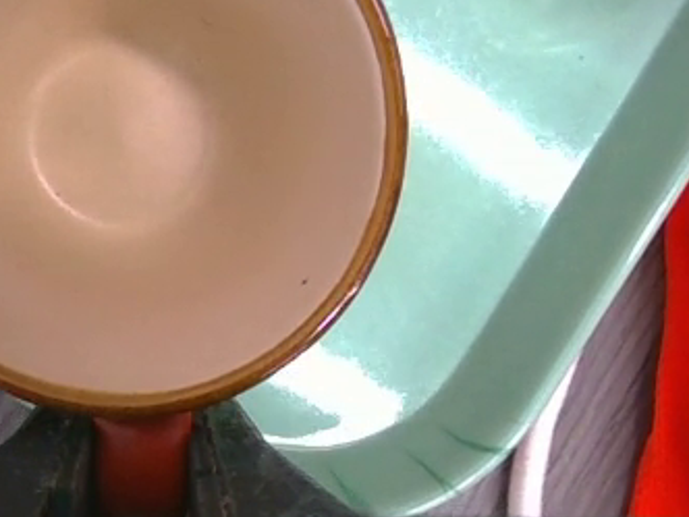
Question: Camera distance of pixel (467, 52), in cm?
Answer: 18.1 cm.

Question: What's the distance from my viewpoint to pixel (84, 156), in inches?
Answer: 4.0 in.

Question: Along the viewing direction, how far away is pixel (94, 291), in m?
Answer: 0.101 m.

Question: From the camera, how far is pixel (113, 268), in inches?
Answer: 4.0 in.

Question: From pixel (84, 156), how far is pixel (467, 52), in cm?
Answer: 9.9 cm.

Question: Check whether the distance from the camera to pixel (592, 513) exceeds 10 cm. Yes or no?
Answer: Yes.

